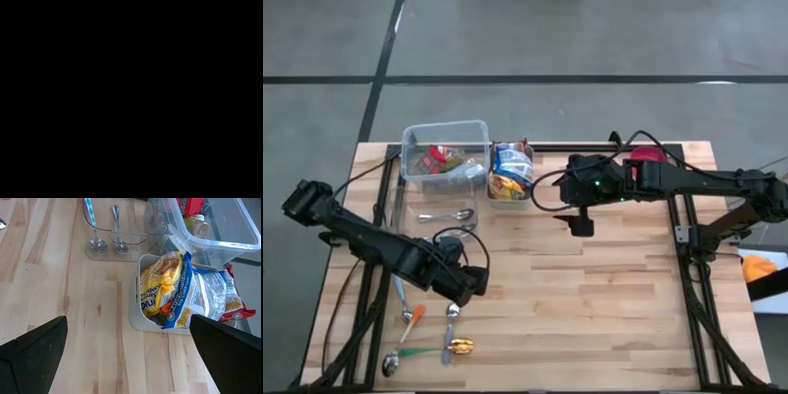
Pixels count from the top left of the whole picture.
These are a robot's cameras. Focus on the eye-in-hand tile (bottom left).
Relative to the TCP, is the tub at (135, 314) off to the right? Write 1 for yes and 0 for no.
1
